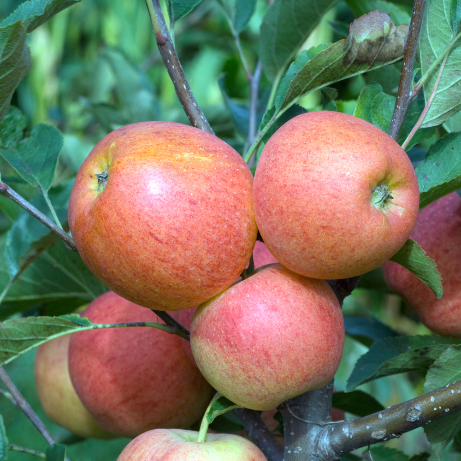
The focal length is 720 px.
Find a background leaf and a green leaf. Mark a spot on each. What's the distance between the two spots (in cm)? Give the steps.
Background leaf: at (398, 357), depth ≈ 32.8 cm
Green leaf: at (344, 57), depth ≈ 30.1 cm
Offset in the image plane ≈ 13.4 cm
Depth offset = 32.8 - 30.1 = 2.7 cm
Straight-line distance = sqrt(offset in the image plane^2 + depth offset^2) = sqrt(13.4^2 + 2.7^2) = 13.7 cm
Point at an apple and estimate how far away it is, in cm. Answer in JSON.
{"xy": [164, 214], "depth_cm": 27.5}
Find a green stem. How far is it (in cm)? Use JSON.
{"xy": [205, 420], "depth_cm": 29.9}
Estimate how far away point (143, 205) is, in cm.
27.4
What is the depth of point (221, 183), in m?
0.285
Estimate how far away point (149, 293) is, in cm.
28.5
